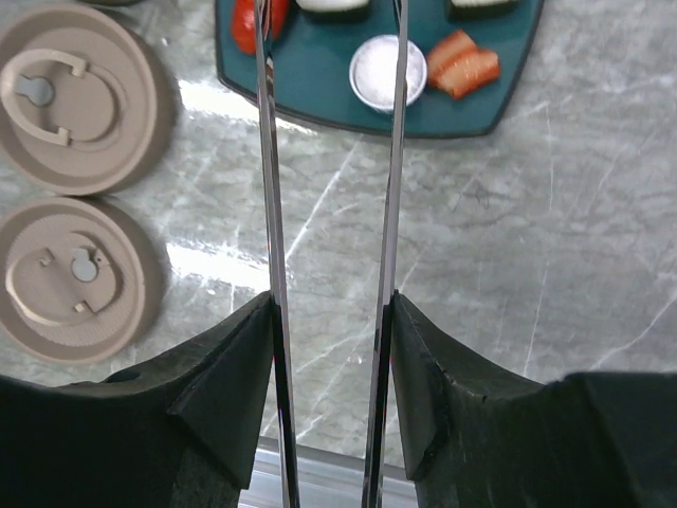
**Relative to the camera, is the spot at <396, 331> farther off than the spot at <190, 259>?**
No

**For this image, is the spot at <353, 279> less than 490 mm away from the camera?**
Yes

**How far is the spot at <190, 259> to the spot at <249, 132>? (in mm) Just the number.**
95

